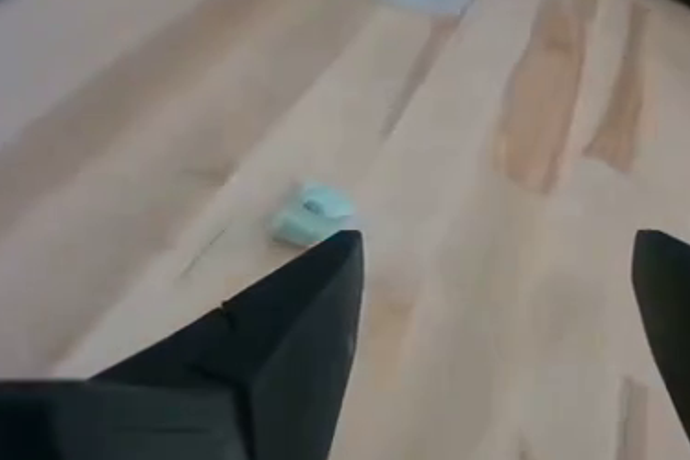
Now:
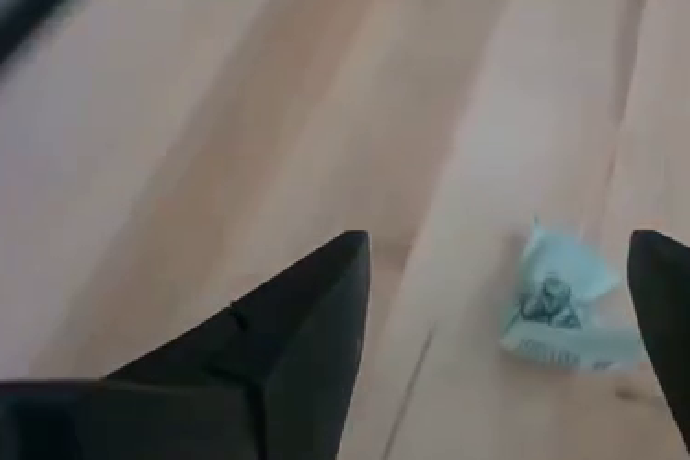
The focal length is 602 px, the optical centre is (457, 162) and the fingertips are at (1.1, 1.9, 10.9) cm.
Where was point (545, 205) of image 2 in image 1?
[322, 170]
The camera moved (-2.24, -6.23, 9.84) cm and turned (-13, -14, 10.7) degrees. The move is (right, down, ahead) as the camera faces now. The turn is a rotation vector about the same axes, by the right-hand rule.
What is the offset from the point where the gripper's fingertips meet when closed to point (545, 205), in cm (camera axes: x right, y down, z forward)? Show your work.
Match in image 1: (322, 170)
Lens distortion: small
Corrected for the turn = (322, 170) rotated by (13, 14, -10.7) degrees = (461, 44)
Shift in y = 44 - 205 = -161 px
Pixels from centre = 44 - 162 = -118 px
Depth = (focal length · move down - pixels from centre · move ahead) / shift = (602 · (-6.23) - (-118) · 9.84) / (-161) = (-3750.46 - (-1161.12)) / (-161) = -2589.34 / (-161) = 16.1 cm
Right of the camera = (x - centre x) · depth / focal length = (545 - 457) · 16.1 / 602 = 2.4 cm
Down from the camera = (y - centre y) · depth / focal length = (205 - 162) · 16.1 / 602 = 1.2 cm
Offset = (right, down, depth) - fingertips = (2.4, 1.2, 16.1) - (1.1, 1.9, 10.9) = (1.3, -0.7, 5.2) cm
Between the fingers? no
